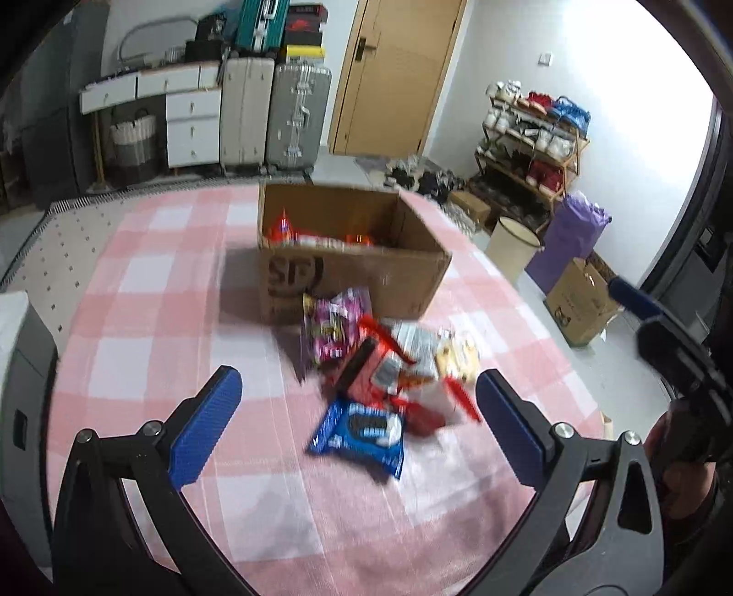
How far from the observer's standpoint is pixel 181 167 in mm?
1887

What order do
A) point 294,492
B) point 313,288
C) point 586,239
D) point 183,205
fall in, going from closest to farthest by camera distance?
1. point 294,492
2. point 313,288
3. point 183,205
4. point 586,239

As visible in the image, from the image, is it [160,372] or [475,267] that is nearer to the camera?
[160,372]

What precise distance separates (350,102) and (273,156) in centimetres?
114.2

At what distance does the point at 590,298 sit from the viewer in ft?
3.76

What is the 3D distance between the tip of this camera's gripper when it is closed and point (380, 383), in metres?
0.17

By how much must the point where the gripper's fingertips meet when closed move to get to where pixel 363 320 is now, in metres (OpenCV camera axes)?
(0.005, 0.001, 0.180)

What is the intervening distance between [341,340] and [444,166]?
304.8 centimetres

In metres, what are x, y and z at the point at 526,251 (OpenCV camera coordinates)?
(0.869, -0.194, 1.282)

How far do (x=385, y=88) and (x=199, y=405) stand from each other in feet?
10.54

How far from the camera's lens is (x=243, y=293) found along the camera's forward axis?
404mm

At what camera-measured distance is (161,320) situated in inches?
12.94

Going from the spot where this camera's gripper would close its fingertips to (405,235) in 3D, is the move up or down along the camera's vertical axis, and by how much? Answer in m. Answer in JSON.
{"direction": "up", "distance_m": 0.123}

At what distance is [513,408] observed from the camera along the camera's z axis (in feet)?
0.26

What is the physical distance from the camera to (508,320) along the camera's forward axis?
486 millimetres

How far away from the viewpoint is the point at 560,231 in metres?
1.38

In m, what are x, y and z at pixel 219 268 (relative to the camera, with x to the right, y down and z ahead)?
(-0.235, -0.033, 0.432)

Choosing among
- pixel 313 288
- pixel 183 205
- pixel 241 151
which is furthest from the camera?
pixel 241 151

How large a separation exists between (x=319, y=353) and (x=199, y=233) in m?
0.37

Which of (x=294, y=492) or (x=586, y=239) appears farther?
(x=586, y=239)

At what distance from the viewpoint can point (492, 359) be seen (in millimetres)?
409

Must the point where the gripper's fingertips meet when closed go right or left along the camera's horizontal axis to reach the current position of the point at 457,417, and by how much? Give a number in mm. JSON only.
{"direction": "right", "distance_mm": 105}

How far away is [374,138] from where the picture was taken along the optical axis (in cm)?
282.7

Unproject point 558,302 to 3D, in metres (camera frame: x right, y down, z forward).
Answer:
(1.179, 0.084, 1.373)

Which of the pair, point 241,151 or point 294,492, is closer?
point 294,492

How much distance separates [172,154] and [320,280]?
2282 millimetres

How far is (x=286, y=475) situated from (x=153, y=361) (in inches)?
8.57
